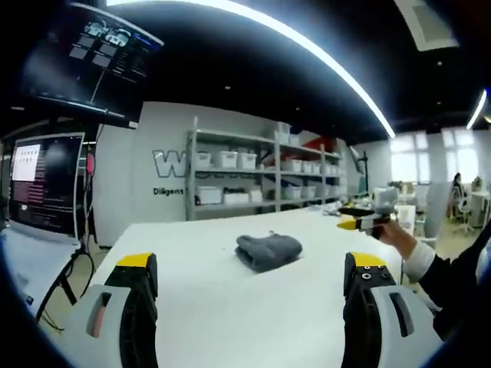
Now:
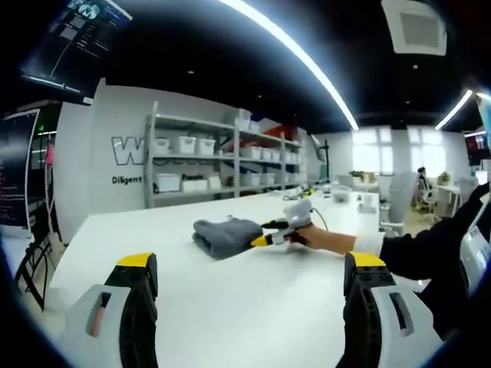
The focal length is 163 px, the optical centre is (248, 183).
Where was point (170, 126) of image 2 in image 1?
[211, 141]
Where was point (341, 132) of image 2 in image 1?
[379, 141]
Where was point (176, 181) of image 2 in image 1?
[217, 194]
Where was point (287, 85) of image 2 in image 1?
[322, 96]
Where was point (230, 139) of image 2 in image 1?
[271, 153]
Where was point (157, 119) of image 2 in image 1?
[198, 134]
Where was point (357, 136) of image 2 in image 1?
[395, 144]
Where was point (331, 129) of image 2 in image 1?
[368, 138]
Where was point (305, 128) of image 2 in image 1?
[344, 139]
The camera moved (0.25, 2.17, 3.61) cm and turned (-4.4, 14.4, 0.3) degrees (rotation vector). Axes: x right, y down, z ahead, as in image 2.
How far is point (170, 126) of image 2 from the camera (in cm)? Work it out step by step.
In image 1: (211, 141)
Lens distortion: too large to triangulate
Estimated depth ≈ 239.8 cm
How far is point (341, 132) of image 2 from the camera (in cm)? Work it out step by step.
In image 1: (379, 141)
Lens distortion: too large to triangulate
Estimated depth ≈ 521.1 cm
